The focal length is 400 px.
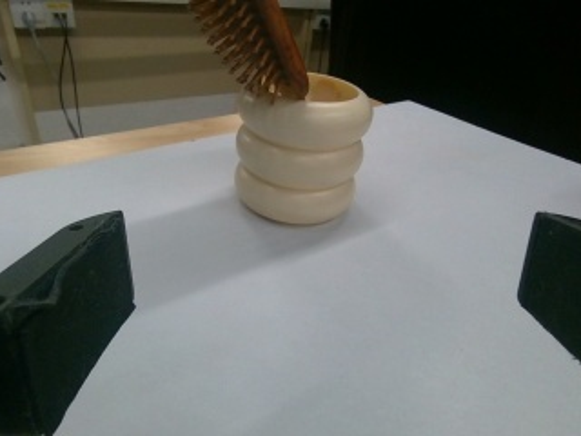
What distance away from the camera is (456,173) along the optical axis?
0.439m

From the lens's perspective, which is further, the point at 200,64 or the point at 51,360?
the point at 200,64

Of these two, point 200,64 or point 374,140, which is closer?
point 374,140

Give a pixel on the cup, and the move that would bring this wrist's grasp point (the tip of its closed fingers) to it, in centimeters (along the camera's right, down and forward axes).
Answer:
(304, 151), offset (0.2, -4.9, 17.1)

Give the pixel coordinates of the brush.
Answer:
(256, 44)

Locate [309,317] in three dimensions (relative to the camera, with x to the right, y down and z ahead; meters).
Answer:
(0.012, 0.061, 0.242)

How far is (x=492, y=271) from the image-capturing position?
0.988ft

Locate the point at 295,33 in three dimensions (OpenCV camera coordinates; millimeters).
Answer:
(19, -825, 1760)

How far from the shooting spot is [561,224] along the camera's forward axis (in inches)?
3.25

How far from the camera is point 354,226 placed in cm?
33.2

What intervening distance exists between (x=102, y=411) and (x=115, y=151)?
0.321 metres

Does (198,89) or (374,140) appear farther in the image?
(198,89)

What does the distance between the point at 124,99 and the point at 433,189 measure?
137.0 centimetres

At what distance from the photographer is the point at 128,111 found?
1.491 metres

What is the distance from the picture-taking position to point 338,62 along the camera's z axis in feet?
4.645

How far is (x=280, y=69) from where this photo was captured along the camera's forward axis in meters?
0.249

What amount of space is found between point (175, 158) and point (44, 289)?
1.131 feet

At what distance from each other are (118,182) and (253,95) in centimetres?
15.2

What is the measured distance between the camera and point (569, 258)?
0.268 ft
